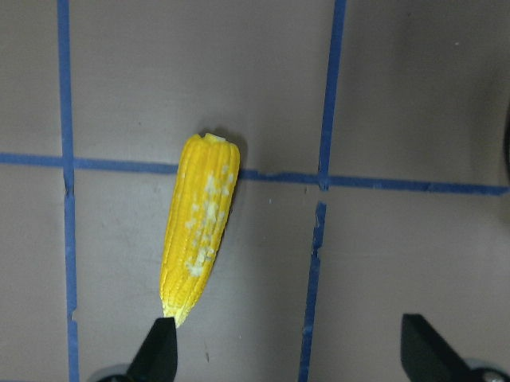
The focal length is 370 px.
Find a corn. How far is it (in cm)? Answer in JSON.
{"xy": [208, 171], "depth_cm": 30.0}
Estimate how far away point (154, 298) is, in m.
0.37
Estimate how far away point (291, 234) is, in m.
0.36
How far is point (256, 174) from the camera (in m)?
0.35
